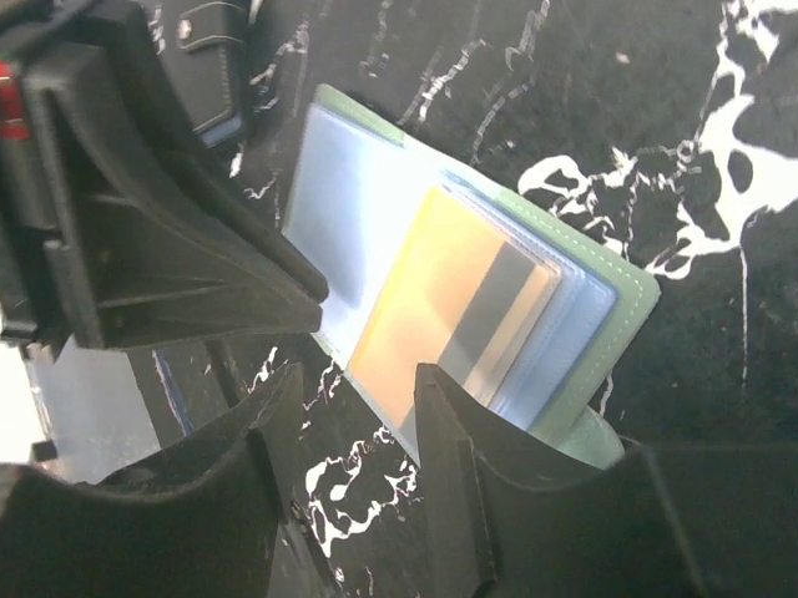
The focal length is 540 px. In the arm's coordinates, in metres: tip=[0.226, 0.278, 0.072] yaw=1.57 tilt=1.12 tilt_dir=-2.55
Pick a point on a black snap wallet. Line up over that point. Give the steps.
Black snap wallet: pixel (197, 25)
Spot straight below the gripper: (461, 358)
Gap right in the image: about -0.154 m
Gap up in the image: about 0.159 m
Image right, in the arm's axes = (cos(yaw), sin(yaw)) = (cos(1.57), sin(1.57)) = (0.001, 1.000)
Image up, in the arm's axes = (-sin(yaw), cos(yaw)) = (-1.000, 0.001)
Move = gap right * image right + gap up * image up = -0.154 * (0.001, 1.000) + 0.159 * (-1.000, 0.001) = (-0.159, -0.154) m
Target = tip + move = (0.226, 0.278) + (-0.159, -0.154) = (0.067, 0.124) m
Distance to move = sqrt((-0.159)^2 + (-0.154)^2) = 0.221 m
Lined up before the move (within 0.02 m)? 0.221 >= 0.02, so no
